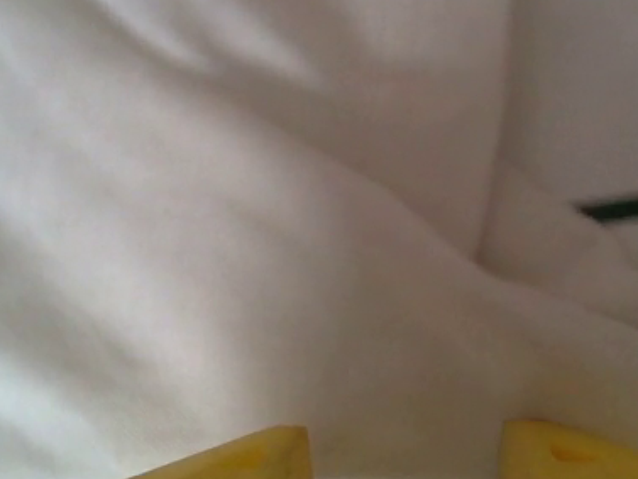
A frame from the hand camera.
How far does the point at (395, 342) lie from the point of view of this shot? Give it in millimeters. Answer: Approx. 112 millimeters
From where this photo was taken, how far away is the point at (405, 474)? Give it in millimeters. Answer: Approx. 112 millimeters
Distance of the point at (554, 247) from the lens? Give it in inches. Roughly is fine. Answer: Approx. 4 inches
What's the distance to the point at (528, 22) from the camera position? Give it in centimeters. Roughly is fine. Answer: Approx. 11 centimeters
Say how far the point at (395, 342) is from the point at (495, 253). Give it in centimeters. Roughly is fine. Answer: Approx. 2 centimeters
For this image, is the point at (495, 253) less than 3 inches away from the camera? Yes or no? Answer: No
